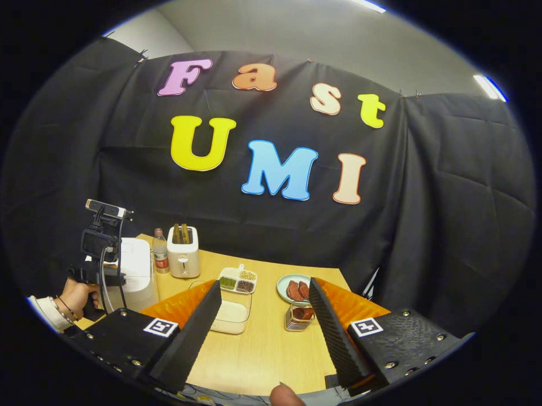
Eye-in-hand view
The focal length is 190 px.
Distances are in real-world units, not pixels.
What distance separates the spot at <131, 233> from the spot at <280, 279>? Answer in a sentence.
Going straight from the spot at <131, 233> to the spot at <280, 279> covers 84.5 cm.
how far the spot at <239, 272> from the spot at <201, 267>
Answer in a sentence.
The Euclidean distance from the spot at <239, 272> to the spot at <201, 267> measures 17.3 cm.
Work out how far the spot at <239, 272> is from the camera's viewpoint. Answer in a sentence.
The spot at <239, 272> lies at roughly 72.5 cm from the camera.
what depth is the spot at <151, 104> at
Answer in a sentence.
The camera sees the spot at <151, 104> at a depth of 66.3 cm.
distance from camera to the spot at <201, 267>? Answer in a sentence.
The camera is separated from the spot at <201, 267> by 71.8 cm.
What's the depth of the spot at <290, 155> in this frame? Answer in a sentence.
Measured from the camera, the spot at <290, 155> is 86.4 cm away.
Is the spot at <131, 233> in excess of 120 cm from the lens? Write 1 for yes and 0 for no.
0
